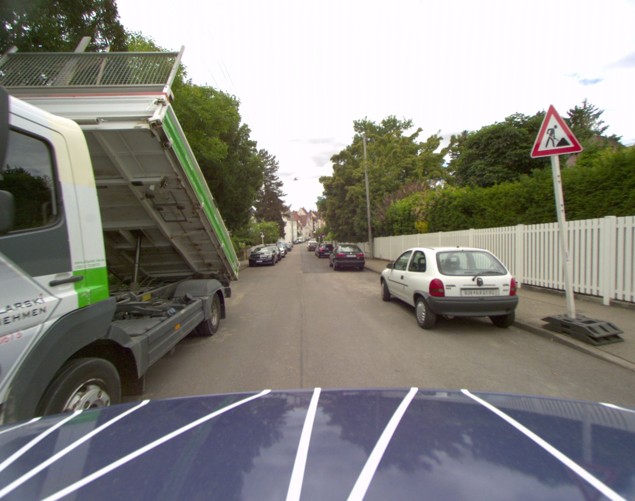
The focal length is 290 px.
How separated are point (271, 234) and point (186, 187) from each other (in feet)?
160

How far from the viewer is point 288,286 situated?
36.3 ft

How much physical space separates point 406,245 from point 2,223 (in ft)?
50.1

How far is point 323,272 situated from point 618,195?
1183 centimetres

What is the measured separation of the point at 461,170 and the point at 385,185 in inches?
314

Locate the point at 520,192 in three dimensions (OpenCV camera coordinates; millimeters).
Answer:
(6091, -1753, 8547)

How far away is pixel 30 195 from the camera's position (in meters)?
3.45

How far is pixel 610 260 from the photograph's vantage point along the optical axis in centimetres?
529

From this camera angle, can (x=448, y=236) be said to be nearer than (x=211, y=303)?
No

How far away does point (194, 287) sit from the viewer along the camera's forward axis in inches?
230

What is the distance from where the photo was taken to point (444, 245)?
11.4 metres

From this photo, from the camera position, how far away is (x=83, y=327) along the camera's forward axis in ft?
6.83

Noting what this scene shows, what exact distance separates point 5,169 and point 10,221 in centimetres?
40

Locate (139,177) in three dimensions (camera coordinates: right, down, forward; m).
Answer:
(-2.24, -0.92, 3.57)

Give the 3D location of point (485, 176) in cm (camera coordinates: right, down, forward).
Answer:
(761, -334, 1290)

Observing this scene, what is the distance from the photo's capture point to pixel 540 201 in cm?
745

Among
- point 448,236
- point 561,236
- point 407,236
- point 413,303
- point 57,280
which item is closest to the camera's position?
point 57,280

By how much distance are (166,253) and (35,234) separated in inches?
120

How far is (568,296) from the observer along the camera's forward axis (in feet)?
20.3

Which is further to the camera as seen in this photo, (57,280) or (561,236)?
(561,236)

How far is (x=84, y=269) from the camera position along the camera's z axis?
84.1 inches

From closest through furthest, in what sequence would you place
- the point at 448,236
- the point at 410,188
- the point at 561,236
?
the point at 561,236
the point at 448,236
the point at 410,188

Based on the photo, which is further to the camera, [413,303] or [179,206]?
[413,303]
